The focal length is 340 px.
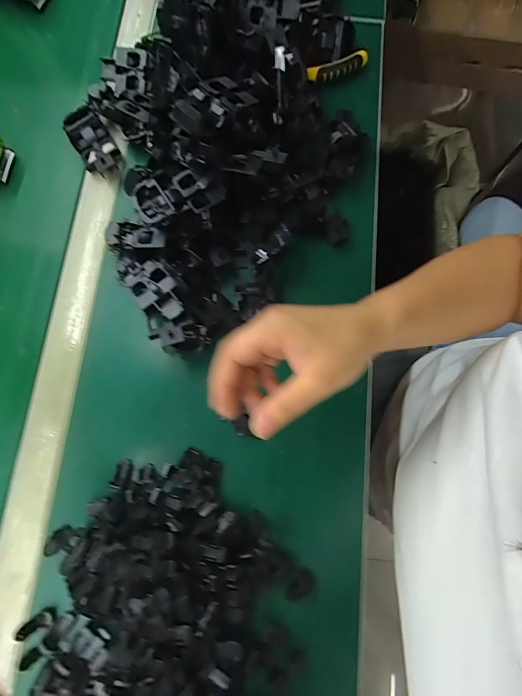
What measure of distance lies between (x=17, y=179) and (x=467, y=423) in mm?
535

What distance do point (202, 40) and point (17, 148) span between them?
0.24 meters

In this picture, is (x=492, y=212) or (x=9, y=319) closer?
(x=9, y=319)

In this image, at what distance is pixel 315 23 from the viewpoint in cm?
40.7

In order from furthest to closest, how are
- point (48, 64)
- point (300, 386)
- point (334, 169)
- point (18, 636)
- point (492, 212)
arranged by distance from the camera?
point (492, 212), point (48, 64), point (334, 169), point (18, 636), point (300, 386)

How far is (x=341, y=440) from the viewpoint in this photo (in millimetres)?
343

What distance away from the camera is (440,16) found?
0.65 meters

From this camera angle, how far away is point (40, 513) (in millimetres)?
315

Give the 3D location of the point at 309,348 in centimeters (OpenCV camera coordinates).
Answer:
(3.3, 0.1, 22.5)

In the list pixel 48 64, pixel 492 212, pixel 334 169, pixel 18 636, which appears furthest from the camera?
pixel 492 212

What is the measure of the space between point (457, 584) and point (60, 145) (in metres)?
0.56

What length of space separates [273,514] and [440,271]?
27.2 cm

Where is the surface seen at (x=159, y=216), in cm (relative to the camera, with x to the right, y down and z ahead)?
(-9.4, -12.2, 31.9)

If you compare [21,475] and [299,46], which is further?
[299,46]

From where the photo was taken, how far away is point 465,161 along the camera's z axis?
0.66 meters

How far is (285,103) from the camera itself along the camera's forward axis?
364 mm

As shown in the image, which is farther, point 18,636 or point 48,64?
point 48,64

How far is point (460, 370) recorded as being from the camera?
41.7 centimetres

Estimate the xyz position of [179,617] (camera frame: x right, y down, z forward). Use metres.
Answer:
(-0.069, 0.228, 0.285)

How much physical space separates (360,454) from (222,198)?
0.29 m

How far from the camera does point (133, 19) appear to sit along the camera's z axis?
0.44m

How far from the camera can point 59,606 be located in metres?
0.30

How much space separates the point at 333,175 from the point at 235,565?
40.3 cm
